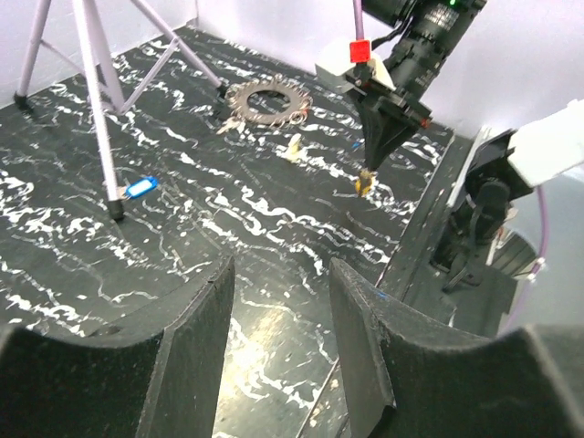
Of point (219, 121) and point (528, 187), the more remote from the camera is point (219, 121).
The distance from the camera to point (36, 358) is 3.6 centimetres.
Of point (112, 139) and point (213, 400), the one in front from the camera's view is point (213, 400).
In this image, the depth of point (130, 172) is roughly 55.6 centimetres.
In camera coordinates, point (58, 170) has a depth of 54.6 centimetres.
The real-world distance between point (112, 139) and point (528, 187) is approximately 61.9 centimetres.
